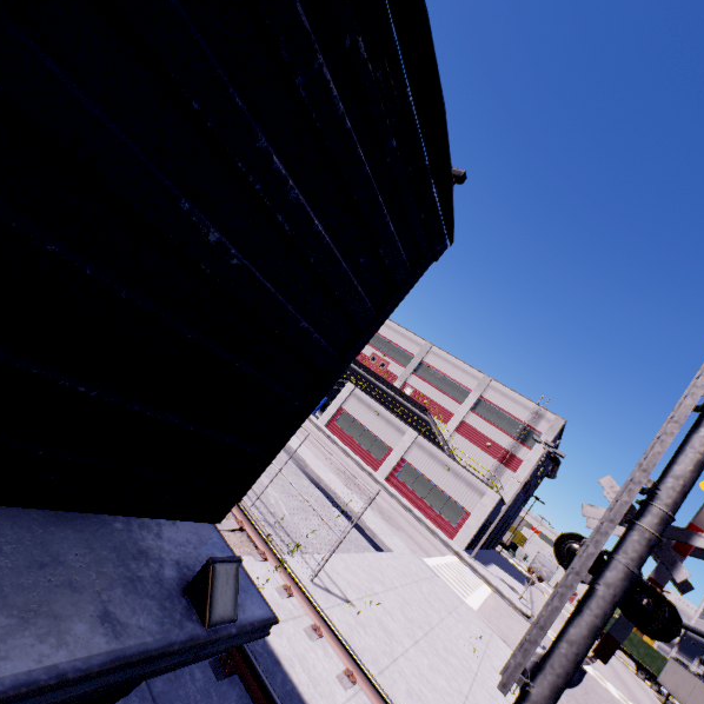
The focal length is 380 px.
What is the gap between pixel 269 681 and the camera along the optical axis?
430 centimetres

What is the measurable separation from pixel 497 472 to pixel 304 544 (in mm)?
31467

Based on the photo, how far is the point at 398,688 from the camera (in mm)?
5979

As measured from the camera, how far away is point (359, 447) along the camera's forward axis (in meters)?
34.4

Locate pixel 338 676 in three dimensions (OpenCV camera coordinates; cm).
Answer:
(-18, 451, 519)

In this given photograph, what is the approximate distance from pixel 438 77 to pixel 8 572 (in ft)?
12.1

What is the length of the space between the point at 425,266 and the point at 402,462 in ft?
101

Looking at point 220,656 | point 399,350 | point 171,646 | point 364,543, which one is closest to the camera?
point 171,646

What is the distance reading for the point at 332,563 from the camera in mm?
8544

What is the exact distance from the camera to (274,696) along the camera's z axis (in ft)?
12.7

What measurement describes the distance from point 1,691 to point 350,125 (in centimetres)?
302

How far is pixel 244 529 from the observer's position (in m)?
7.04

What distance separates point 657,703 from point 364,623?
4415cm

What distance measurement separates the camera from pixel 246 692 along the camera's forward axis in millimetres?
3957

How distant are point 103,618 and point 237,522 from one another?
560cm

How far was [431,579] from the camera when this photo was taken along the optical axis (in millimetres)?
13485

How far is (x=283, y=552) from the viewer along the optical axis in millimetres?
7502

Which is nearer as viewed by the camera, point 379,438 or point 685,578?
point 685,578

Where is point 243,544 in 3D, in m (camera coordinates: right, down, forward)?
(-1.91, 3.41, 6.67)

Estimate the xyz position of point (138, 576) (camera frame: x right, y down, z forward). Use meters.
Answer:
(-1.23, 1.30, 2.20)

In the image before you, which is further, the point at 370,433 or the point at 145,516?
the point at 370,433

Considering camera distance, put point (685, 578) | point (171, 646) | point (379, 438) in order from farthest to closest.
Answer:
point (379, 438) > point (685, 578) > point (171, 646)

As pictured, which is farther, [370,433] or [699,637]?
[699,637]
